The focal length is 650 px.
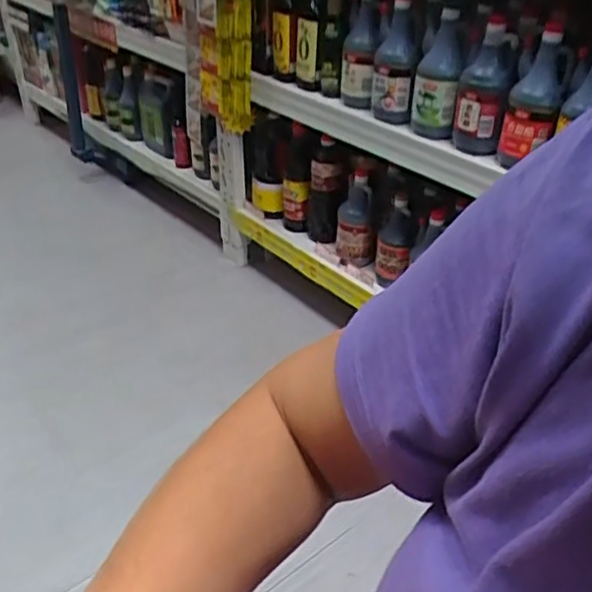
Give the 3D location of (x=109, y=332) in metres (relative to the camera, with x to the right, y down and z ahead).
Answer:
(-0.454, 0.089, 1.592)

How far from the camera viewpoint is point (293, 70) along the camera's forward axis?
1.411 meters

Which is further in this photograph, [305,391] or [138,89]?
[138,89]

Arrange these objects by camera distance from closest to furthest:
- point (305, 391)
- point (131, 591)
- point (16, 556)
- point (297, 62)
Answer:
1. point (131, 591)
2. point (305, 391)
3. point (16, 556)
4. point (297, 62)

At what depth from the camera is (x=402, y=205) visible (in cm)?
134.0

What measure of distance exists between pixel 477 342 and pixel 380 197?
4.036 ft

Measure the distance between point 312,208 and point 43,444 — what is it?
76.1 cm

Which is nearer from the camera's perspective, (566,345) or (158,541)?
(566,345)

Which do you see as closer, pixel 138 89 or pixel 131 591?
pixel 131 591

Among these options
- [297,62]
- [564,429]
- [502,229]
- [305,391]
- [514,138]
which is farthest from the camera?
[297,62]

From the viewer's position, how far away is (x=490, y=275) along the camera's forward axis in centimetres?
24.6

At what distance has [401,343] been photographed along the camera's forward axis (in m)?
0.290

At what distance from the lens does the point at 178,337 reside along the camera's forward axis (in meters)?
1.581

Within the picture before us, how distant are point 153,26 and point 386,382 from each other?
5.656 feet

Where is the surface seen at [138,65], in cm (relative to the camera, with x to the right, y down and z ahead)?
(-49.0, -71.5, 202.6)

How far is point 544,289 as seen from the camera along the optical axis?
0.720ft

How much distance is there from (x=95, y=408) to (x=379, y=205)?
73.1cm

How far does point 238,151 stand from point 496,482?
1.472m

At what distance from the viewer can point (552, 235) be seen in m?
0.222

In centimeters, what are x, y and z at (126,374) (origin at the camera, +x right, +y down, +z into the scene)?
(-36.2, 16.8, 139.9)

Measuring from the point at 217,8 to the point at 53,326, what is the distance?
2.624ft

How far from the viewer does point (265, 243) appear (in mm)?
1613

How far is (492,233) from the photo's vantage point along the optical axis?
0.252 m
